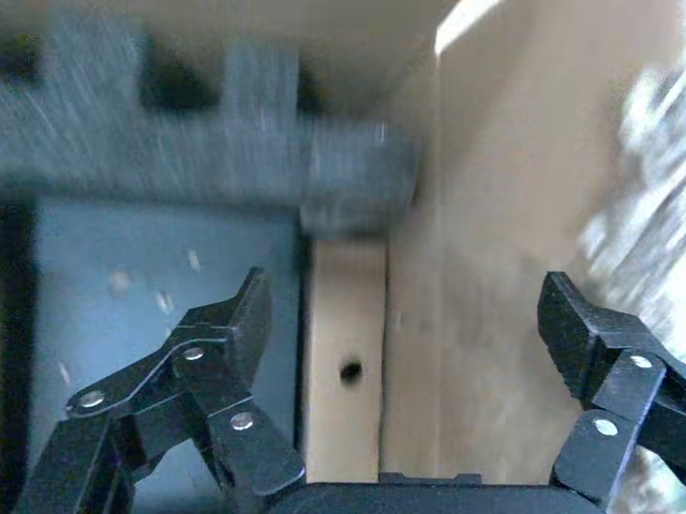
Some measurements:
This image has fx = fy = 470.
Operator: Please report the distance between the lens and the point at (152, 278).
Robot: 328 mm or so.
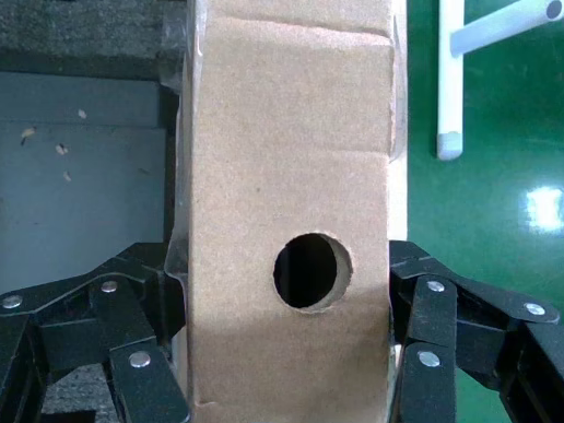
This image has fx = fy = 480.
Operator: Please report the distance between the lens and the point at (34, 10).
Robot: 316 mm or so.
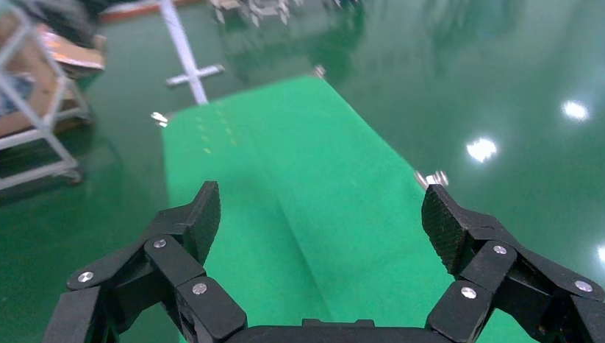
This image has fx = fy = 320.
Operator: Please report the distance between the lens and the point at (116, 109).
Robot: 2242 mm or so.
